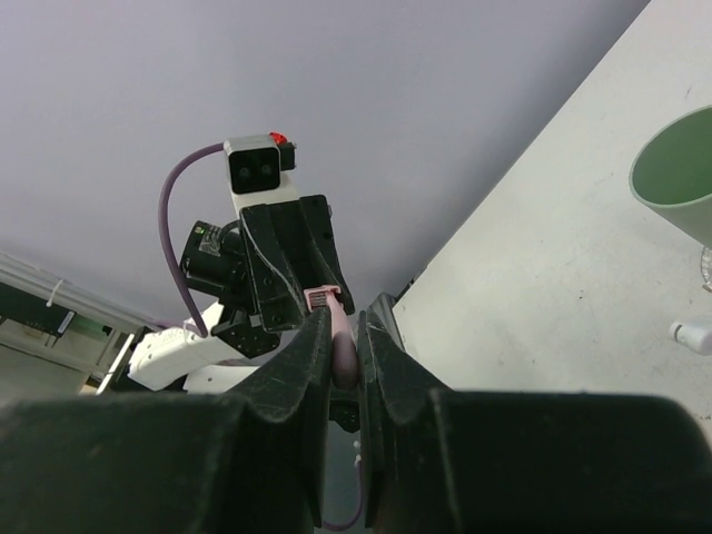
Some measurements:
Is the point at <610, 41> nearer the camera than the point at <544, 340> is? Reply YES or NO.
=> NO
How far from the camera would you say the point at <70, 337> is? In cm, please.
=> 302.8 centimetres
Camera-to-point at <345, 425> range? In cm, please.
=> 61.0 centimetres
how much further back is the point at <643, 98> compared to the point at <698, 401>
In cm, please.
=> 20.1 centimetres
the depth at the point at <428, 139>? In cm, please.
=> 75.4 centimetres
